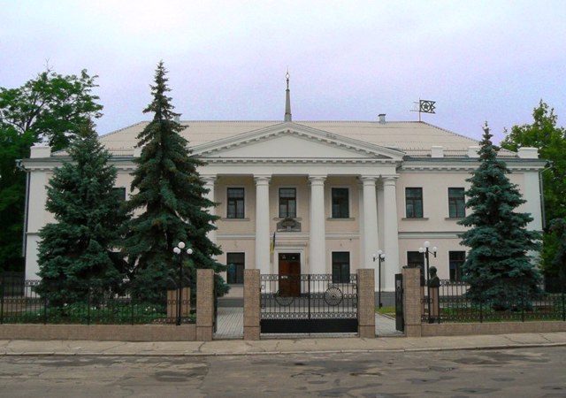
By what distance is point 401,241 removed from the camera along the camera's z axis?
35562 millimetres

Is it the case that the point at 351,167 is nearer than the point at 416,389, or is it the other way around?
the point at 416,389

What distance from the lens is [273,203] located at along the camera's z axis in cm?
3597

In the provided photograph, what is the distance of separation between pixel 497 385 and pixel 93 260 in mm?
16559

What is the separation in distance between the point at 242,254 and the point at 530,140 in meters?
22.0

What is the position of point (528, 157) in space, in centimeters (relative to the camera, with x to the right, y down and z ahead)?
(1516, -254, 3641)

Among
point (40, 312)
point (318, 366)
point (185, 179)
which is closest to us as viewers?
point (318, 366)

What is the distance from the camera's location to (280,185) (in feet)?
119

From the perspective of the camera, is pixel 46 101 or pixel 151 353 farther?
pixel 46 101

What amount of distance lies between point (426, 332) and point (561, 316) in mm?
4534

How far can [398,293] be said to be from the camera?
1803 centimetres

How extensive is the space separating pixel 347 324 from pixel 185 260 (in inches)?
274

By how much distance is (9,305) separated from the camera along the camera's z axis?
17.3 metres

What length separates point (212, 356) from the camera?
47.8ft

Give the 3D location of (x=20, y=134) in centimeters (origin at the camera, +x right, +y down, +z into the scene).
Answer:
(-1689, -413, 3797)

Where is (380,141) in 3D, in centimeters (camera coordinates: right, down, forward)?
(661, -392, 3988)

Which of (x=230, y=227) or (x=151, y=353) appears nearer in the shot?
(x=151, y=353)

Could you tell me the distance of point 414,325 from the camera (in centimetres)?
1714

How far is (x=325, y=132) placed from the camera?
3419cm

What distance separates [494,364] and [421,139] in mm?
29434

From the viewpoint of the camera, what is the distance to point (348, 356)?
1421cm

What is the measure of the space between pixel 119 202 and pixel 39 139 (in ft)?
63.6

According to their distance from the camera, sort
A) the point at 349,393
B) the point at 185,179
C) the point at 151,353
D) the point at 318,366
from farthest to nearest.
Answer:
the point at 185,179 → the point at 151,353 → the point at 318,366 → the point at 349,393
